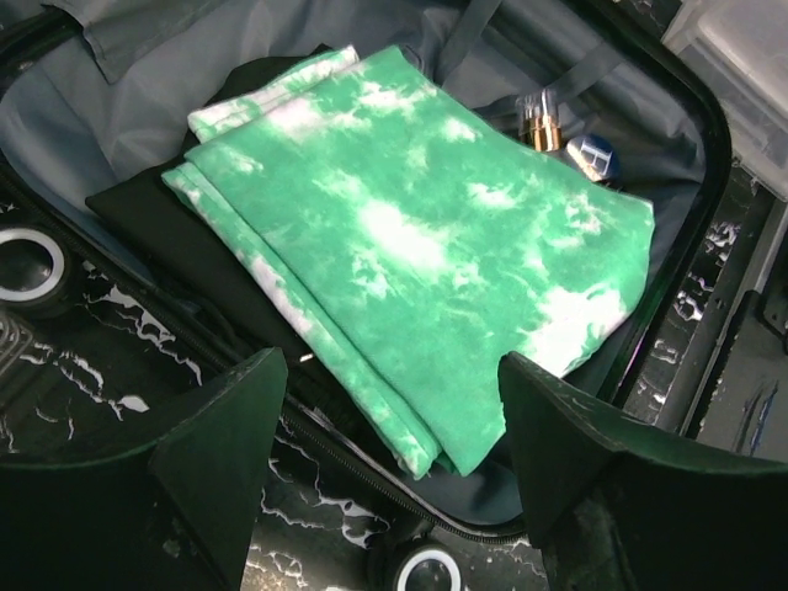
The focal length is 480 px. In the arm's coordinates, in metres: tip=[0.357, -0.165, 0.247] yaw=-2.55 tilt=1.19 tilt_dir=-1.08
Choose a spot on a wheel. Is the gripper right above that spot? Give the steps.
Wheel: at (422, 565)
Where the gripper would land: (326, 404)
Error right in the picture ≈ 0.073 m
Error up in the picture ≈ -0.097 m
Picture right, in the arm's axes = (cos(yaw), sin(yaw)) = (cos(-2.55), sin(-2.55)) = (-0.830, -0.558)
Picture up, in the arm's axes = (-sin(yaw), cos(yaw)) = (0.558, -0.830)
Move = error right × picture right + error up × picture up = 0.073 × (-0.830, -0.558) + (-0.097) × (0.558, -0.830) = (-0.115, 0.040) m
Goal = tip + move = (0.357, -0.165) + (-0.115, 0.040) = (0.242, -0.125) m
Length of the move = √((-0.115)² + 0.040²) = 0.122 m
Lined up (within 0.02 m)? 0.122 ≥ 0.02, so no
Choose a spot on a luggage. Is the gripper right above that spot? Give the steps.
Luggage: at (102, 91)
Where the gripper would land: (326, 404)
Error right in the picture ≈ -0.162 m
Error up in the picture ≈ 0.202 m
Picture right, in the arm's axes = (cos(yaw), sin(yaw)) = (cos(-2.55), sin(-2.55)) = (-0.830, -0.558)
Picture up, in the arm's axes = (-sin(yaw), cos(yaw)) = (0.558, -0.830)
Move = error right × picture right + error up × picture up = -0.162 × (-0.830, -0.558) + 0.202 × (0.558, -0.830) = (0.247, -0.077) m
Goal = tip + move = (0.357, -0.165) + (0.247, -0.077) = (0.604, -0.242) m
Length of the move = √(0.247² + (-0.077)²) = 0.259 m
Lined up (within 0.02 m)? 0.259 ≥ 0.02, so no
